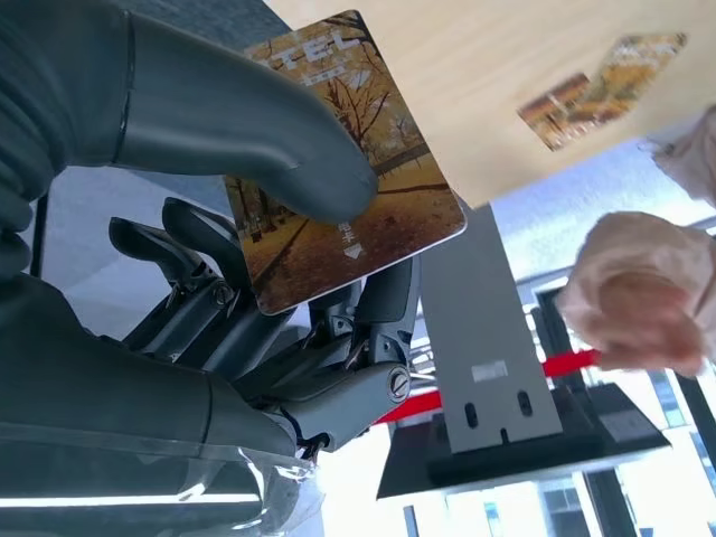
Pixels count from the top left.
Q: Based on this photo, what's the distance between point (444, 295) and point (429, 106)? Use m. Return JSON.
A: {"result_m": 0.73}
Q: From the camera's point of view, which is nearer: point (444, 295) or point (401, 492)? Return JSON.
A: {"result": "point (401, 492)"}
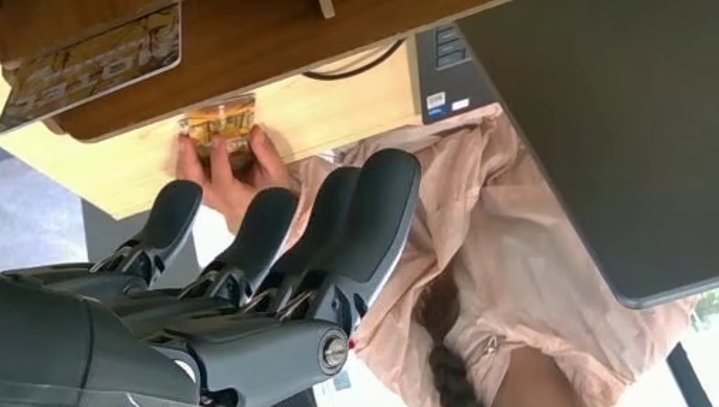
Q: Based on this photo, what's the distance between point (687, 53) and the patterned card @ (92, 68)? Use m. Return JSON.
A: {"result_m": 0.22}
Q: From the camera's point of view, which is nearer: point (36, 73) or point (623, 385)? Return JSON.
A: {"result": "point (36, 73)"}
